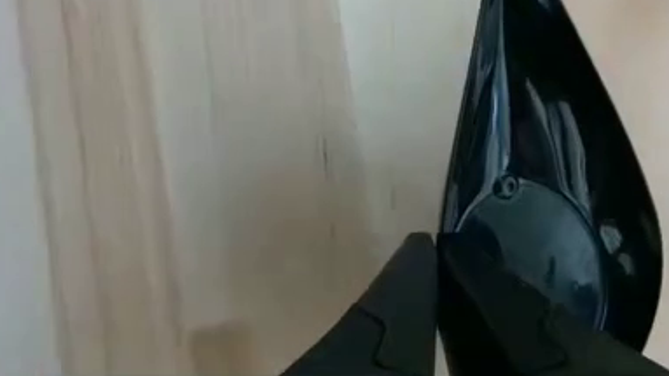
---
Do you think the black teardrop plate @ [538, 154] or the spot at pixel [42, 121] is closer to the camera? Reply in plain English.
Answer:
Of the black teardrop plate @ [538, 154] and the spot at pixel [42, 121], nearest the camera position is the black teardrop plate @ [538, 154].
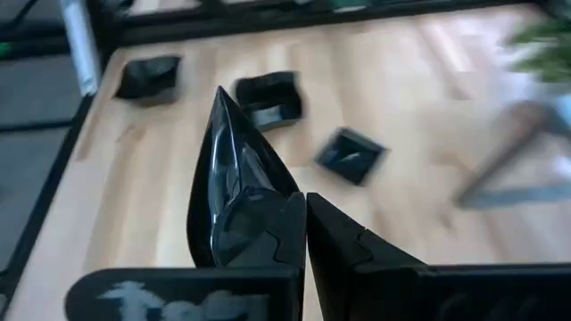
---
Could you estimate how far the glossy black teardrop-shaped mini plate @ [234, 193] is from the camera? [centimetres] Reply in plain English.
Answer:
From where the picture was taken, the glossy black teardrop-shaped mini plate @ [234, 193] is about 12.8 centimeters away.
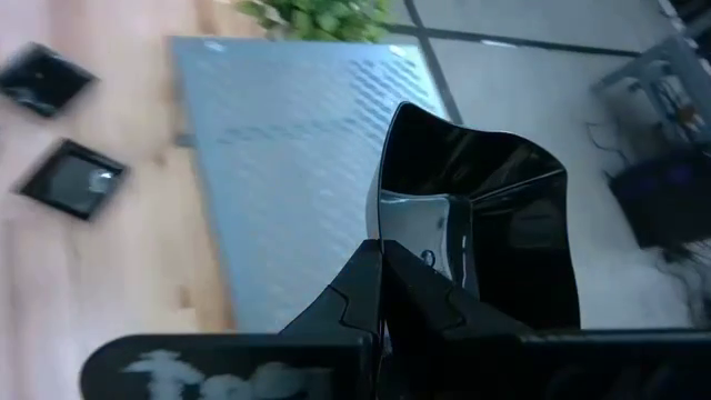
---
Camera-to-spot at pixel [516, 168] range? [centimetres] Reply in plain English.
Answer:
The range from the camera to the spot at pixel [516, 168] is 14.8 centimeters.
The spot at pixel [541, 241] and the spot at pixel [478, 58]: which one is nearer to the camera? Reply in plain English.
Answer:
Checking the spot at pixel [541, 241] against the spot at pixel [478, 58], the one with less depth is the spot at pixel [541, 241].
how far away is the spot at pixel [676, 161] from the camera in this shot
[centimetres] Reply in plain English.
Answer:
As far as I can tell, the spot at pixel [676, 161] is 191.5 centimeters from the camera.
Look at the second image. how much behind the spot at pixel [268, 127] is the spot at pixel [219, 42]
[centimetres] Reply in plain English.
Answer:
The spot at pixel [219, 42] sits deeper in the scene than the spot at pixel [268, 127], by 12.1 centimeters.
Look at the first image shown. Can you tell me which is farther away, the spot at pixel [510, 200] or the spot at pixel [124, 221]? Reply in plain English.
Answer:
Depth comparison of the spot at pixel [510, 200] and the spot at pixel [124, 221]: the farther is the spot at pixel [124, 221].
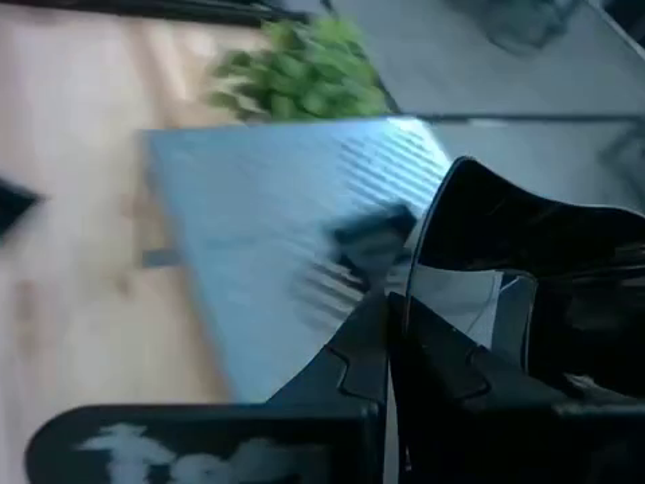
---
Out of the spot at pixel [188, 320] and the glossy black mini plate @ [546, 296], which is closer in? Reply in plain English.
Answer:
Of the spot at pixel [188, 320] and the glossy black mini plate @ [546, 296], the one in front from the camera's view is the glossy black mini plate @ [546, 296].
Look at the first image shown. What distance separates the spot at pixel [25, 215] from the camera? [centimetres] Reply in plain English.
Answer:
Relative to the camera, the spot at pixel [25, 215] sits at a depth of 12.9 centimeters.
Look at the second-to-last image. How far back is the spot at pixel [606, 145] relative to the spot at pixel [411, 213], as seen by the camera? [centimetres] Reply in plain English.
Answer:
Depth-wise, the spot at pixel [606, 145] exceeds the spot at pixel [411, 213] by 217.1 centimeters.
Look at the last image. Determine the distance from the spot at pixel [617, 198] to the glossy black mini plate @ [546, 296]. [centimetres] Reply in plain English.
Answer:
The estimated distance from the glossy black mini plate @ [546, 296] to the spot at pixel [617, 198] is 263.9 centimeters.
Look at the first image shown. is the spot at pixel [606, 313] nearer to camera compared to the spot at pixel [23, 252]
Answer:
yes
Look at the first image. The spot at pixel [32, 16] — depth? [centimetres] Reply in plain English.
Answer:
Relative to the camera, the spot at pixel [32, 16] sits at a depth of 13.0 centimeters.
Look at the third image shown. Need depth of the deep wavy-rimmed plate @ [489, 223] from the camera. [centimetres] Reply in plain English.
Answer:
The image puts the deep wavy-rimmed plate @ [489, 223] at a depth of 15.4 centimeters.
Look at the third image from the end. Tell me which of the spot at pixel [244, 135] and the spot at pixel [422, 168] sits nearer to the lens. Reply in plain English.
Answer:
In the comparison between the spot at pixel [244, 135] and the spot at pixel [422, 168], the closer to the camera is the spot at pixel [244, 135].
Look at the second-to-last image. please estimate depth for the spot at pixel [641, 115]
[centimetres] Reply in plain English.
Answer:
Relative to the camera, the spot at pixel [641, 115] sits at a depth of 248.8 centimeters.
